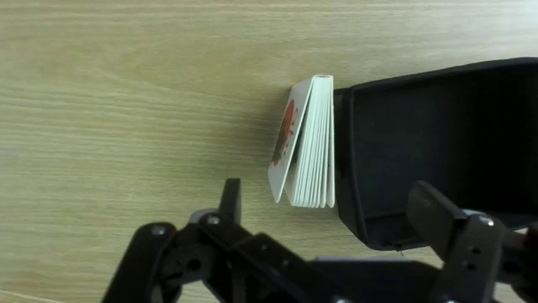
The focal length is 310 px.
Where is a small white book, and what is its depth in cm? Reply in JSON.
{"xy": [301, 166], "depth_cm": 20.7}
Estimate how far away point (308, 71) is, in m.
0.29
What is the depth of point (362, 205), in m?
0.31
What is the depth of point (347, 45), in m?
0.29
